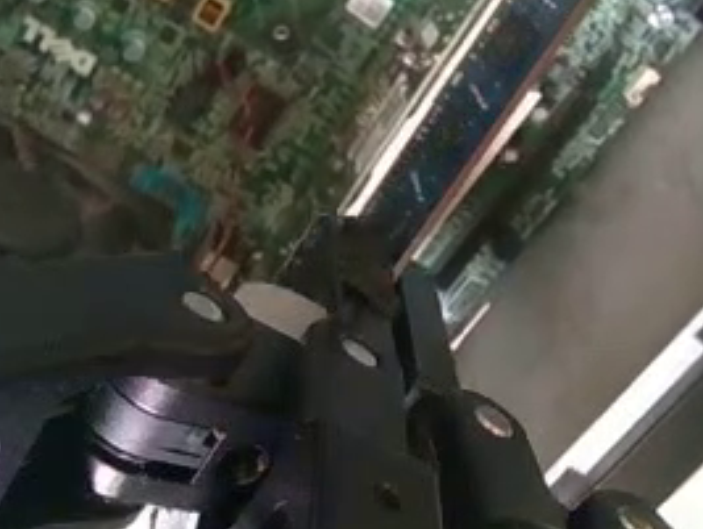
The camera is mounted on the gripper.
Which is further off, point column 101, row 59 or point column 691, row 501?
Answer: point column 101, row 59
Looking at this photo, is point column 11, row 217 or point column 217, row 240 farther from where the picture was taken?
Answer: point column 217, row 240
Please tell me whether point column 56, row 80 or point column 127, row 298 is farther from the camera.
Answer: point column 56, row 80
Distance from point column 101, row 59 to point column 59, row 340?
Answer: 28.7 cm
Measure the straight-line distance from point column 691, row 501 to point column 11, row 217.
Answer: 19.0 cm
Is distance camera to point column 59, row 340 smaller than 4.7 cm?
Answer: no
